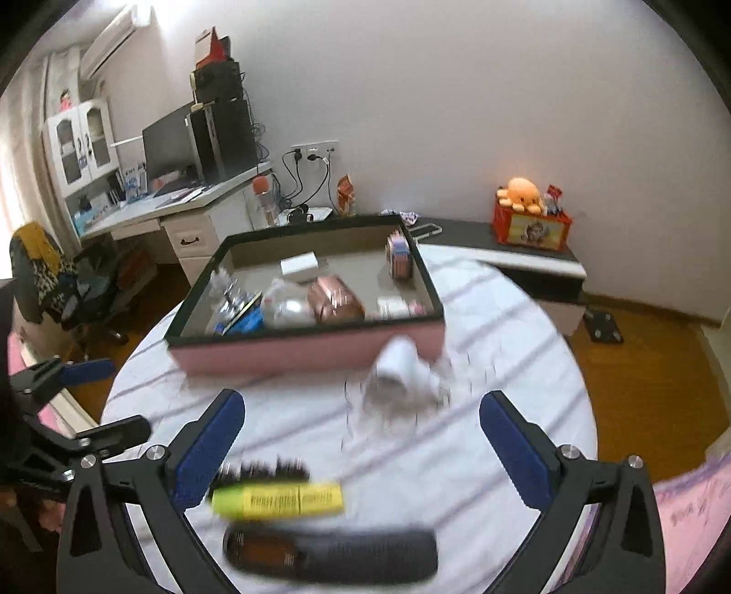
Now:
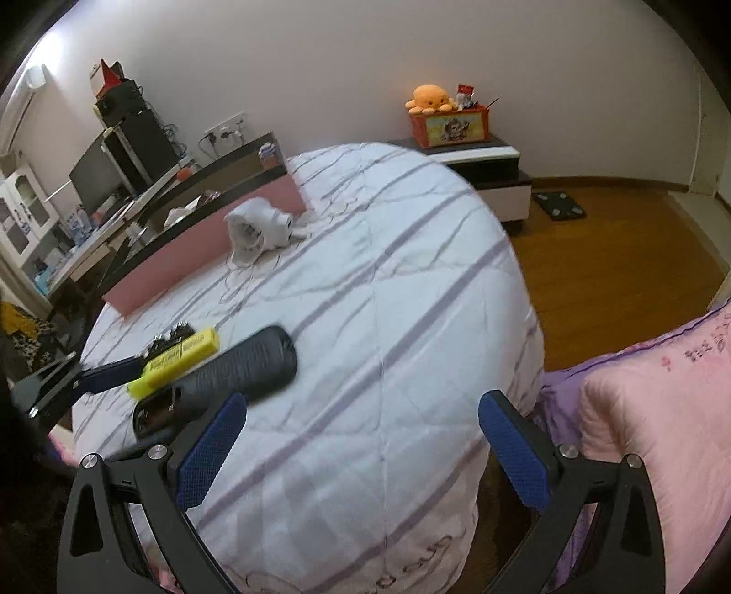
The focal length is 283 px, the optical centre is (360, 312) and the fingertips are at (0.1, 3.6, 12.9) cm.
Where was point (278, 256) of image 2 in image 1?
[416, 417]
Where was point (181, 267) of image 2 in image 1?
[283, 366]
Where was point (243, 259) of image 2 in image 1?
[372, 403]
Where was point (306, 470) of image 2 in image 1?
out of view
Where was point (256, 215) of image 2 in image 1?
[411, 376]
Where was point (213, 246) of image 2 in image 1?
[331, 362]
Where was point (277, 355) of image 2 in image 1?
[423, 560]
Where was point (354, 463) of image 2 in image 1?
out of view
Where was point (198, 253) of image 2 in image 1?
[310, 361]
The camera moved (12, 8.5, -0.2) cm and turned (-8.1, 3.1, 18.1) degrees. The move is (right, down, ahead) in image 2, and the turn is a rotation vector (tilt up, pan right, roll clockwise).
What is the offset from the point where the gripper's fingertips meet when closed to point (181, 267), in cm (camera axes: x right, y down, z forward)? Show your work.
Same point in image 1: (283, 366)
Lens distortion: too large to triangulate
Depth ≈ 25.6 cm
Right of the camera ≈ -19.2 cm
Down from the camera ≈ -4.8 cm
From the fingertips = (right, down, depth) − fingertips = (-19.2, -4.8, 25.6) − (0.1, 3.6, 12.9) = (-19.3, -8.4, 12.7) cm
If I closed now, would that point be between the fingertips? no
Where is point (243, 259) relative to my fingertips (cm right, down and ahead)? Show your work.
Same point in image 1: (372, 403)
Lens distortion: too large to triangulate
Depth ≈ 23.4 cm
Right of the camera ≈ -10.5 cm
Down from the camera ≈ -4.8 cm
From the fingertips = (right, down, depth) − fingertips = (-10.5, -4.8, 23.4) − (0.1, 3.6, 12.9) = (-10.6, -8.4, 10.5) cm
If I closed now, would that point be between the fingertips? no
